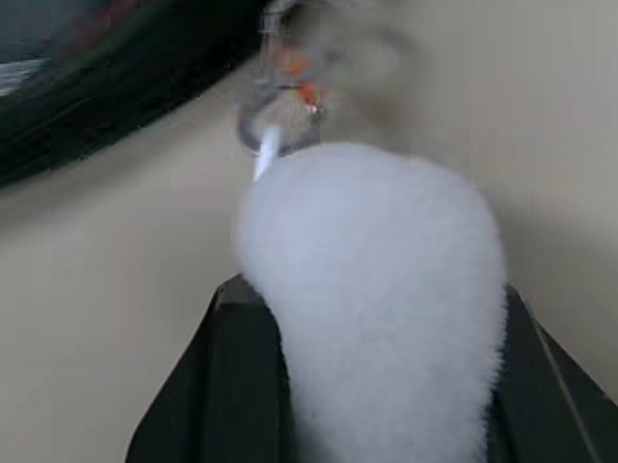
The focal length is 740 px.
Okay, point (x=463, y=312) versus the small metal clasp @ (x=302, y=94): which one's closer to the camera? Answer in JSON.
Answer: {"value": "point (x=463, y=312)"}
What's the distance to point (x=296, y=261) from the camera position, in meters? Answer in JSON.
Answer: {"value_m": 0.073}
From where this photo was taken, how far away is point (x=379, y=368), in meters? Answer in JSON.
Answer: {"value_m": 0.066}
